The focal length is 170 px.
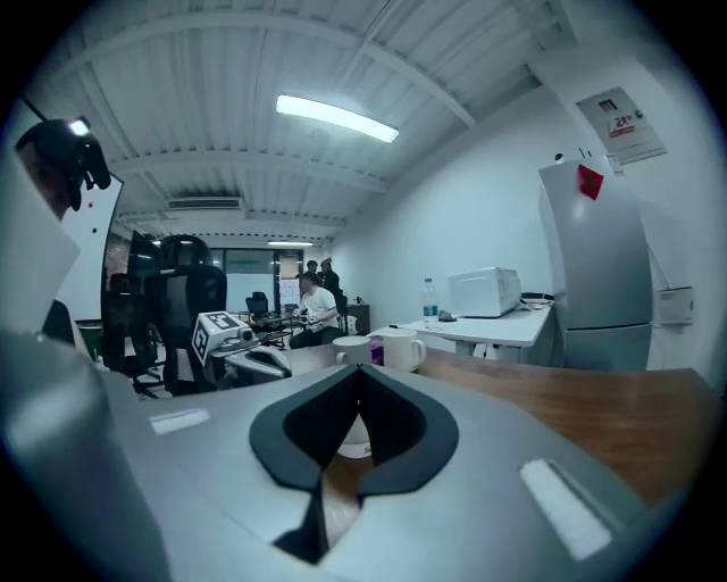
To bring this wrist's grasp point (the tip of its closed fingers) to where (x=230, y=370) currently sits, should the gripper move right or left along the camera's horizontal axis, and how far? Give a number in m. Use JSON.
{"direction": "left", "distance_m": 0.196}

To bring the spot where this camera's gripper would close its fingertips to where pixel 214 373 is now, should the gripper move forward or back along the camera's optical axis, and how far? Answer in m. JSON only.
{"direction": "forward", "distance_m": 0.091}

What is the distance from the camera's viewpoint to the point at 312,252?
4.62m

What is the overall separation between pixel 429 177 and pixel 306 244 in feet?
11.52

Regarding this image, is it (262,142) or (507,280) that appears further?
(262,142)

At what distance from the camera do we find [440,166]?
185.7 cm

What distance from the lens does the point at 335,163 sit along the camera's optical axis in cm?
227.8

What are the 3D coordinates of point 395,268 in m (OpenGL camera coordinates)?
(0.524, 0.303, -2.724)

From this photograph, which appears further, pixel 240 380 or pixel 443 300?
pixel 443 300

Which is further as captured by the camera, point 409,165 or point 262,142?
point 409,165

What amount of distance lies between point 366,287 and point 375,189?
1859 mm

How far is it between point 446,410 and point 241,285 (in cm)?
503.1

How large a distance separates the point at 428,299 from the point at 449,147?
7.299 feet

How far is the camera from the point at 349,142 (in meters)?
1.90

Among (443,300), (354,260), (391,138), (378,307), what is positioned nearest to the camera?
(391,138)

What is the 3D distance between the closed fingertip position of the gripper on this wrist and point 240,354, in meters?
0.23

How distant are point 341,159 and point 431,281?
2.48 m

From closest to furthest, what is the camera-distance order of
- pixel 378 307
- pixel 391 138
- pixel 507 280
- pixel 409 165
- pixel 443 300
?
pixel 507 280, pixel 391 138, pixel 443 300, pixel 409 165, pixel 378 307

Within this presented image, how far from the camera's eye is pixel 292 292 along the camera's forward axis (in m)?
4.21

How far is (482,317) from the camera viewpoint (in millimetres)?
804

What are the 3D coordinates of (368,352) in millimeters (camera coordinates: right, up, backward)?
(11, -135, -342)

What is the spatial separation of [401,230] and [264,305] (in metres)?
2.88

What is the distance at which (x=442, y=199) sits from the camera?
6.220 feet

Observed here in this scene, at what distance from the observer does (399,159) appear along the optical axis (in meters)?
2.23

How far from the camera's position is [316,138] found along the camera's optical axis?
176.5cm

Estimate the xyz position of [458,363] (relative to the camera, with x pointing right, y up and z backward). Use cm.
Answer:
(24.0, -19.1, -38.2)

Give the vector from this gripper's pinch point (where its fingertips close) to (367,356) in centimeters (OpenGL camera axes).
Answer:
(1.5, -8.8, -23.2)
